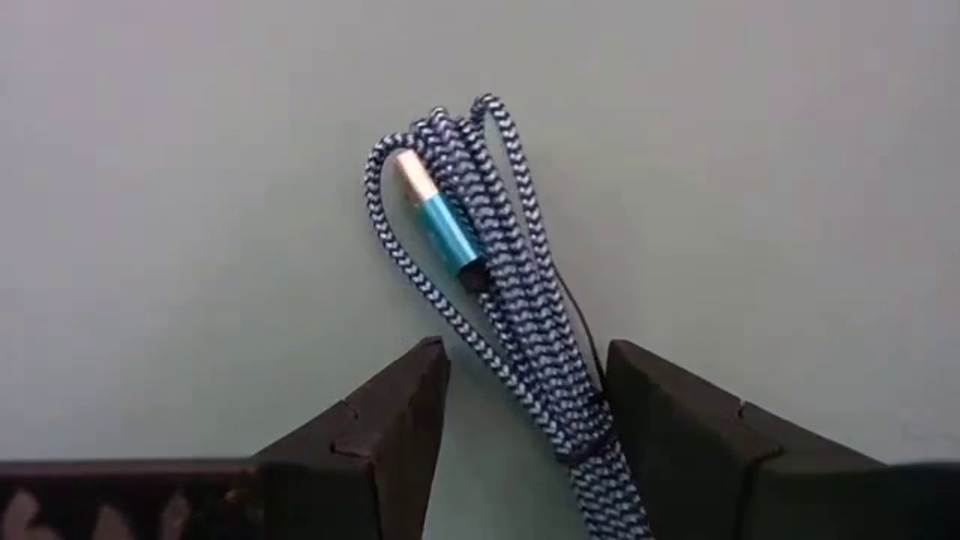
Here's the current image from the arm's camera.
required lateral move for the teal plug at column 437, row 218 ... left
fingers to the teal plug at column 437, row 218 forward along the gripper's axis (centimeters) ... 0.8
